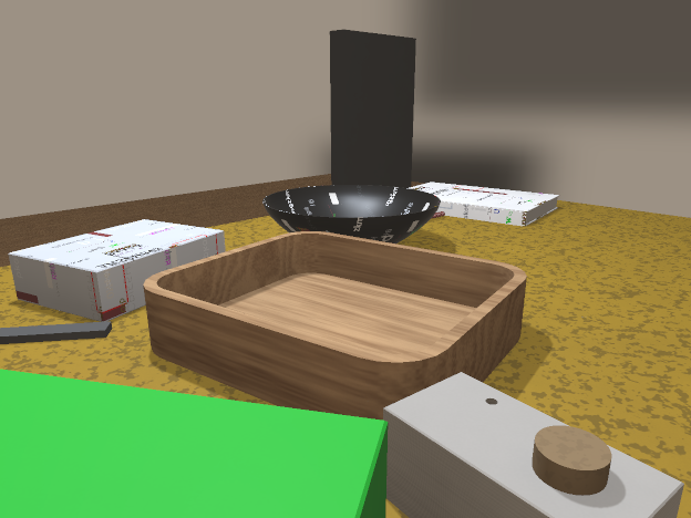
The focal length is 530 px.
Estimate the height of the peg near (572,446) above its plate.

Approximately 0.8 centimeters.

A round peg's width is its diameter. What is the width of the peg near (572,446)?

Approximately 2.0 centimeters.

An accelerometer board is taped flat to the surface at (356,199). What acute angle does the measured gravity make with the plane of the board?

Approximately 40 degrees.

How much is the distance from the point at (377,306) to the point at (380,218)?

Approximately 10.3 centimeters.

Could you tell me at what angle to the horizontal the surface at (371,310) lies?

Approximately 0 degrees.

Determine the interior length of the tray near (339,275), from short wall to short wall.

Approximately 17.1 centimeters.

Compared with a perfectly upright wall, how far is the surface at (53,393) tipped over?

Approximately 90 degrees.

